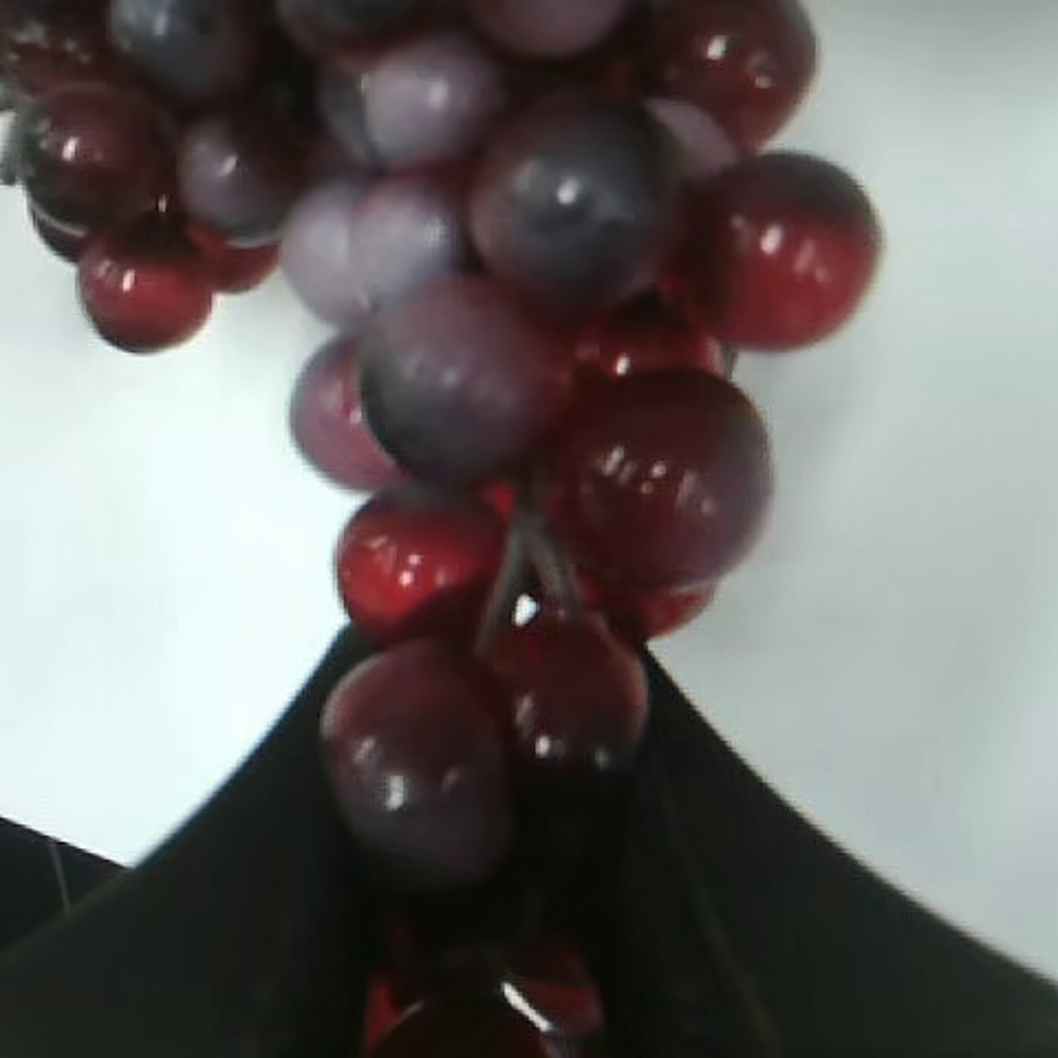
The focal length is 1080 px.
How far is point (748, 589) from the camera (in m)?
0.22
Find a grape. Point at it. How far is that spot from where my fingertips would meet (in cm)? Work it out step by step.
Where the fingertips would meet: pixel (488, 715), depth ≈ 12.1 cm
Grape: pixel (466, 375), depth ≈ 9.6 cm
Forward = object depth − fingertip depth = 9.6 − 12.1 = -2.5 cm
Right of the fingertips ≈ -0.2 cm
Down from the fingertips ≈ -3.6 cm
Distance = √(forward² + right² + down²) = √((-2.5)² + (-0.2)² + (-3.6)²) = 4.4 cm
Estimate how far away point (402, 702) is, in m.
0.09
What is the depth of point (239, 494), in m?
0.23
